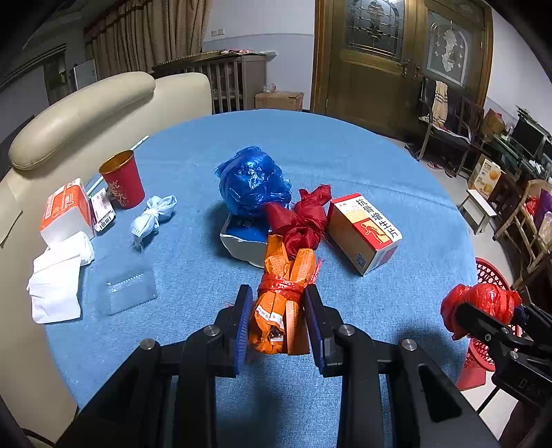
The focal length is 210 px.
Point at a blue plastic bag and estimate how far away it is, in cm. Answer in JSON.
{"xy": [252, 181], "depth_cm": 17.7}
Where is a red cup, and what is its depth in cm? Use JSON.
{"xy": [119, 171], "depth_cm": 24.6}
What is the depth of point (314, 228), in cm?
22.4
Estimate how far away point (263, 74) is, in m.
1.907
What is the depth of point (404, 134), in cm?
208.5
